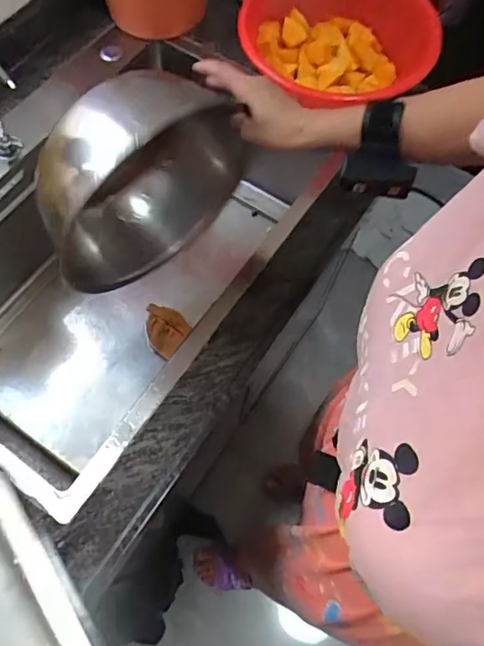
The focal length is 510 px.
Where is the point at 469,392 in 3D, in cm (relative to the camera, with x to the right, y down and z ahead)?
(10.8, 3.3, 24.8)

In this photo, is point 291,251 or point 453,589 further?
point 291,251

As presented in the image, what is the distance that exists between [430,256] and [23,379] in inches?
28.63

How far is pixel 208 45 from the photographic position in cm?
82.7

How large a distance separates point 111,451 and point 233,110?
391 millimetres

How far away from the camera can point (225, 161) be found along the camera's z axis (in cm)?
67.7

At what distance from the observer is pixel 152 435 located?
57.5cm

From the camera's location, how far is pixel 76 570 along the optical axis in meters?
0.510

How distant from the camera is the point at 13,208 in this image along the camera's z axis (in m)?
0.726

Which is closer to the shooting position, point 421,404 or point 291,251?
point 421,404

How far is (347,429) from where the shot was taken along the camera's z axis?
1.206 feet

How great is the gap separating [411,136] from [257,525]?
0.986 meters

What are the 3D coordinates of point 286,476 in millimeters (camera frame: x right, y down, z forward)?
(109, 381, 1267)

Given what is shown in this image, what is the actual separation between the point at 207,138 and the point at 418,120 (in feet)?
0.817

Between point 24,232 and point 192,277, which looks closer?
point 24,232

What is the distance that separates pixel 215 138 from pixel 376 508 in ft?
1.614

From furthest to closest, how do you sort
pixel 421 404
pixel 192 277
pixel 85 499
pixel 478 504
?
pixel 192 277 > pixel 85 499 > pixel 421 404 > pixel 478 504

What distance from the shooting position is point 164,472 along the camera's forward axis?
565mm

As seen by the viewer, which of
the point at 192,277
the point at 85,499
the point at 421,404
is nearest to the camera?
the point at 421,404

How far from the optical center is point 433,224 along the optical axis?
0.323 meters

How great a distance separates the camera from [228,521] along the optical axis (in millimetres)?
1220

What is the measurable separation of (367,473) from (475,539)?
0.235 ft

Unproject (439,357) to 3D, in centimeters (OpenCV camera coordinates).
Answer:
(10.5, 1.9, 27.7)
